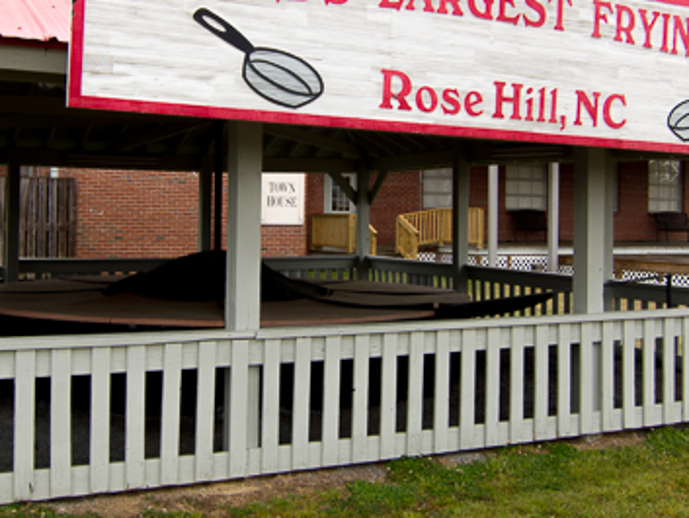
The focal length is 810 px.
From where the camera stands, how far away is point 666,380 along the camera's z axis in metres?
6.64

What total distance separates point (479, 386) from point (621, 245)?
60.2 feet

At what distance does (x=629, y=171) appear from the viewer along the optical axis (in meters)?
25.9

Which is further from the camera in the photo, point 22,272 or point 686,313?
point 22,272

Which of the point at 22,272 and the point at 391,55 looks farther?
the point at 22,272

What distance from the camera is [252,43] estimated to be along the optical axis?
4.49 metres

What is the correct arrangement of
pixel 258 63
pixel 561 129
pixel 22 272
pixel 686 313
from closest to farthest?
pixel 258 63, pixel 561 129, pixel 686 313, pixel 22 272

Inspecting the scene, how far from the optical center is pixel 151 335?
4930mm

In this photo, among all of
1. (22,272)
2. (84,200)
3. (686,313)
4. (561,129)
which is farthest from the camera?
(84,200)

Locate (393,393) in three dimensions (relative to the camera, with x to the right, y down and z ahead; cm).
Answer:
(32, 89, 549)

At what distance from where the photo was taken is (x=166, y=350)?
16.2 feet

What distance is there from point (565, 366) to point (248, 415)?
2.48m

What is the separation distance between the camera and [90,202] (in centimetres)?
1644

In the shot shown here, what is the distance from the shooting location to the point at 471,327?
5.83m

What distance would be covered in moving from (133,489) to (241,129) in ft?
7.43

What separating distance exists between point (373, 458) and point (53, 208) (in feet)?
41.3

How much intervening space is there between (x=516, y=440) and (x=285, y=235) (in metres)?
12.8

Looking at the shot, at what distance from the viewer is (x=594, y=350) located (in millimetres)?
6418

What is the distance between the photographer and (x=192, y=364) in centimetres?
502

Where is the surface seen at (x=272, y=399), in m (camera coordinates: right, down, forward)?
(-0.46, 0.88, 5.19)

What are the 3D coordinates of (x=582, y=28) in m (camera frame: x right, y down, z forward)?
(1.67, -1.61, 5.60)

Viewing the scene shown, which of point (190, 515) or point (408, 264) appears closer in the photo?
point (190, 515)

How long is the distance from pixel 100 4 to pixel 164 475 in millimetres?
2778
